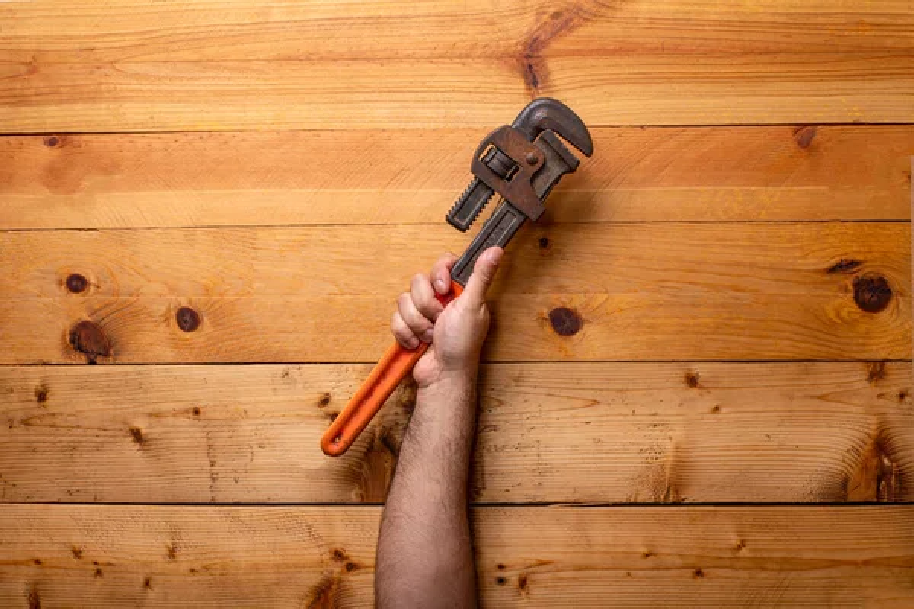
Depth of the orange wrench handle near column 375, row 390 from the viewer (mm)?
about 877 mm

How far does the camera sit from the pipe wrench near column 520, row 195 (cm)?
about 85.3 cm

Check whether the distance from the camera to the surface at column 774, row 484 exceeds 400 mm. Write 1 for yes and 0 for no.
1

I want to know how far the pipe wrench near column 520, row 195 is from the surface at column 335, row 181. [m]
about 0.174 m

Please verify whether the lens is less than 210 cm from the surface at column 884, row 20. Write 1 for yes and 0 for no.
1

